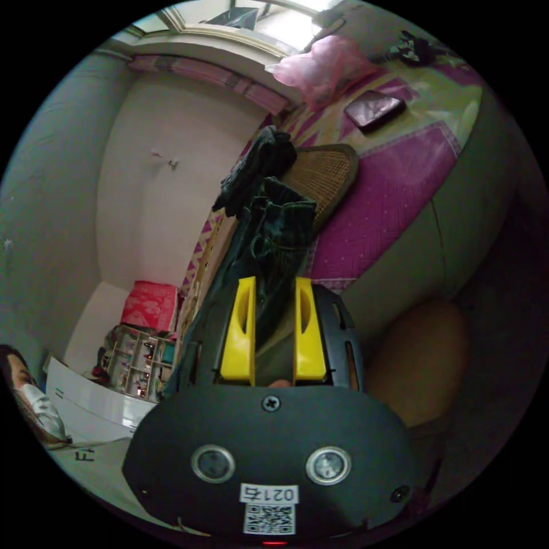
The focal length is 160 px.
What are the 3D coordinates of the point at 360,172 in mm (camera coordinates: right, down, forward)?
(132, -165, 202)

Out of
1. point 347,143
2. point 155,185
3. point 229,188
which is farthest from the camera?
point 155,185

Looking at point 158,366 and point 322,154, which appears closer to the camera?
point 322,154

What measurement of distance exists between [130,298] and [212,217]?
2.421m

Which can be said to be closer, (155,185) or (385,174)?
(385,174)

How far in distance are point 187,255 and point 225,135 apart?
2.036m

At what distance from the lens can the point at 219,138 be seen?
5.243ft

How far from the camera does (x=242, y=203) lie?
2.013ft

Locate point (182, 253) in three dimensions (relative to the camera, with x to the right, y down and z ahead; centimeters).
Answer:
(-167.1, -46.2, 262.8)

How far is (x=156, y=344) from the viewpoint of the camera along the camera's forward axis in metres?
2.554

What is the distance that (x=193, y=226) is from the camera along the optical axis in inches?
92.24

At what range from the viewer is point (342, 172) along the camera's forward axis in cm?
20.8

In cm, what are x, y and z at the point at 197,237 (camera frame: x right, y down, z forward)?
(-129.2, -69.1, 247.9)

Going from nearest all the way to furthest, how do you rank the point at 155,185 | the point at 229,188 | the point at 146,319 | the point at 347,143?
1. the point at 347,143
2. the point at 229,188
3. the point at 155,185
4. the point at 146,319

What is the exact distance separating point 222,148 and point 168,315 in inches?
117.29

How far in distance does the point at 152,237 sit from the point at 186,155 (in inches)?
58.45

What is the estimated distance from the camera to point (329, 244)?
0.736 feet

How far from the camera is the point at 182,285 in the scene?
308.1 centimetres

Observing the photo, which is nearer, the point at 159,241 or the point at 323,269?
the point at 323,269

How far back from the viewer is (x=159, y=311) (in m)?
2.699

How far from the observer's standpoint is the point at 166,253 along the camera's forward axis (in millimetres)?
2576

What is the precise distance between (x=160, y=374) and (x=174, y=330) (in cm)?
94.4

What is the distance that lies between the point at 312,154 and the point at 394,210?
30.6 cm
